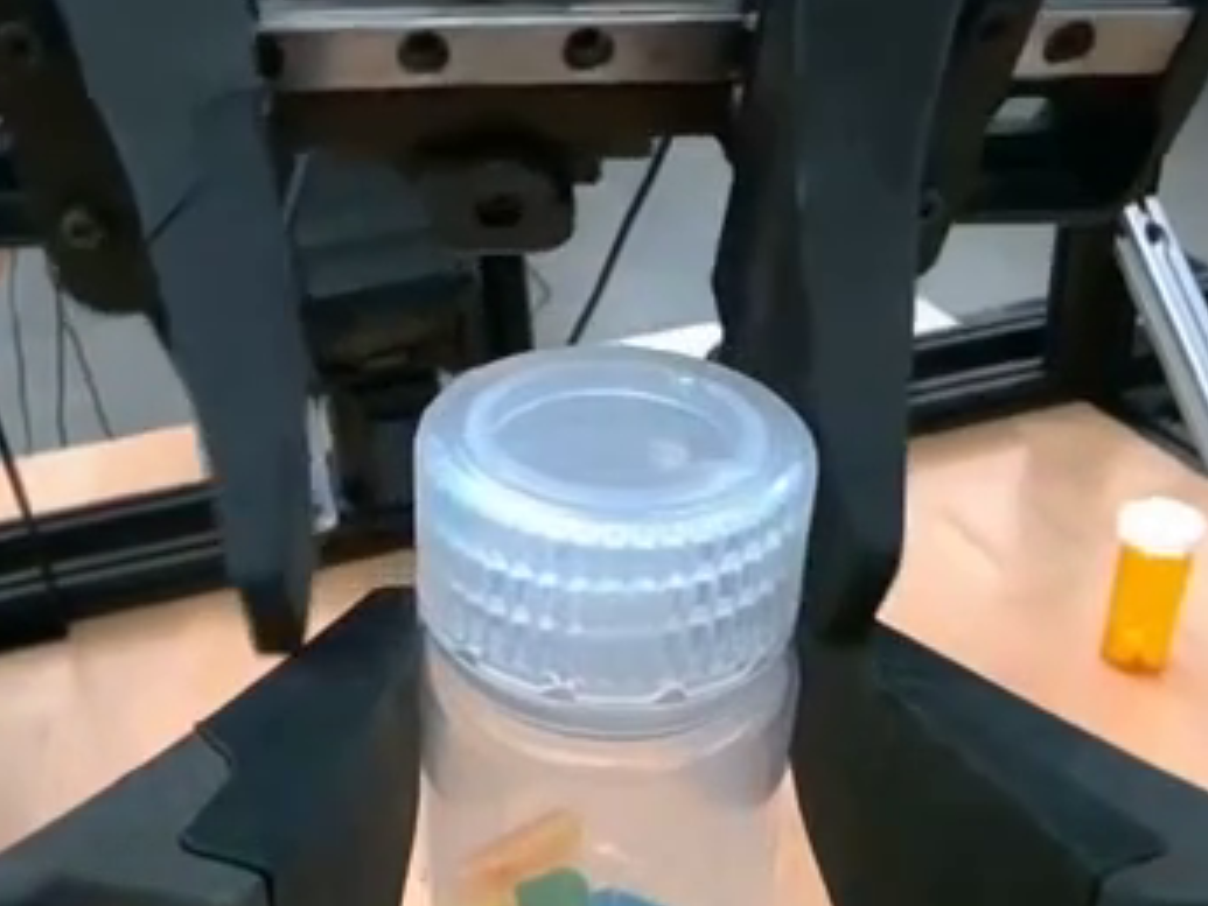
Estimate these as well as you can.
How wide does the hand have to open to take the white cap at <614, 463>? -> 2.9 centimeters
